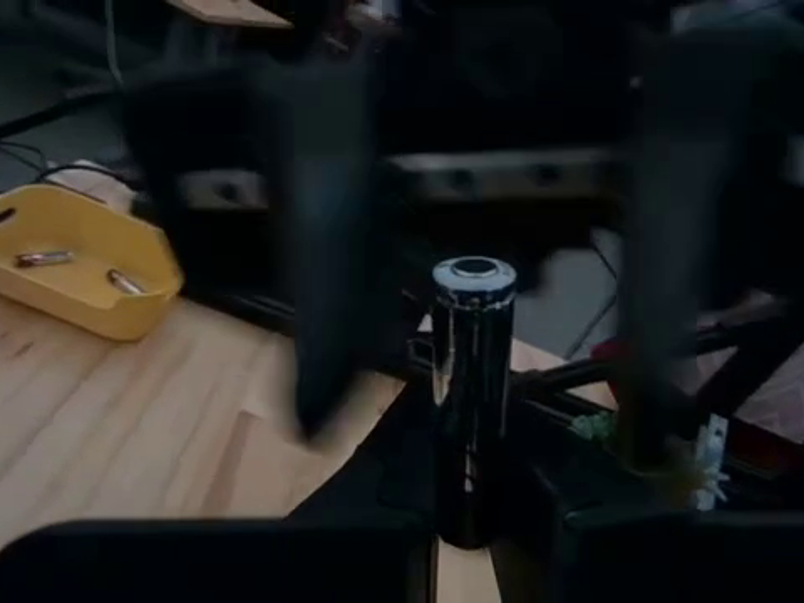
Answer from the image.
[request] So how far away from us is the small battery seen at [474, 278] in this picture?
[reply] Roughly 7.3 cm from the viewpoint.
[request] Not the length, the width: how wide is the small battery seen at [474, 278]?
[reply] Roughly 1.0 cm.
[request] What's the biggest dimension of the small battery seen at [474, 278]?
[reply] It measures roughly 4.4 cm.
